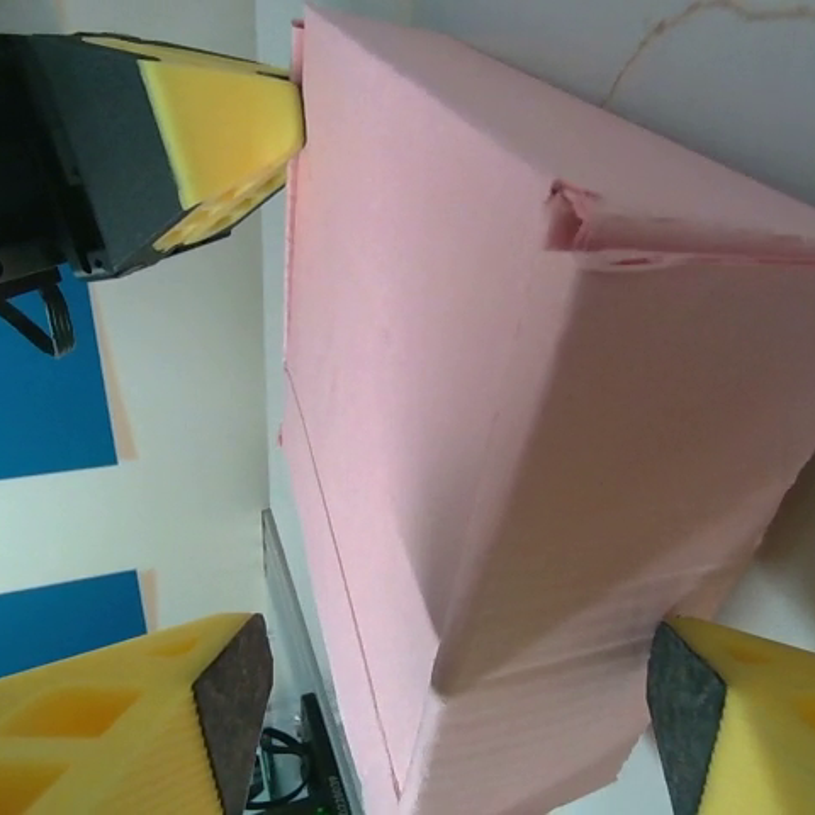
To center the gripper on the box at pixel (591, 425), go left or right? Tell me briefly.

Easy: right.

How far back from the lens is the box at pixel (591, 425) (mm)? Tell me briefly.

That's 63 millimeters.

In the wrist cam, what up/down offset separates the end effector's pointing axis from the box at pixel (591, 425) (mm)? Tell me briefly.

Nudge it 43 millimeters up.

